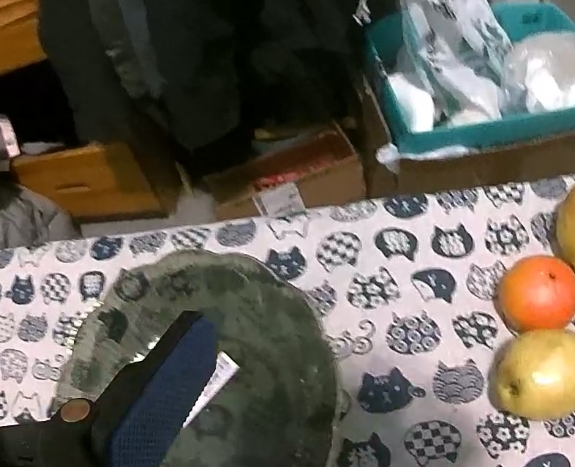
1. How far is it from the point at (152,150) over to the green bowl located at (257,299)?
23.8 inches.
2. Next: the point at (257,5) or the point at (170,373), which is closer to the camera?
The point at (170,373).
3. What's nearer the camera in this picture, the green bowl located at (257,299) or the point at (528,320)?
The point at (528,320).
